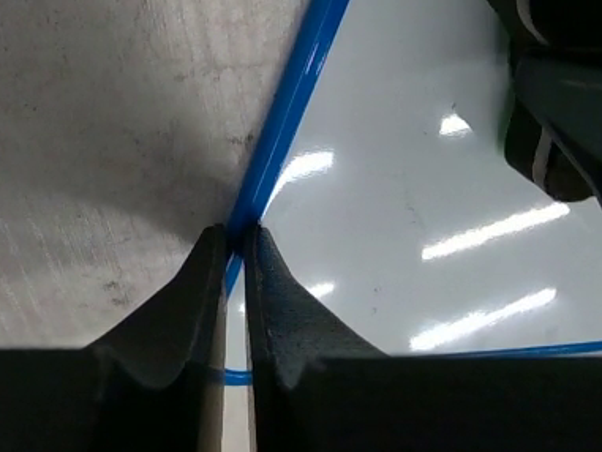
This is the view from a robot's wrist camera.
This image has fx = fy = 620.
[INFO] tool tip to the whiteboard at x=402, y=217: 2 in
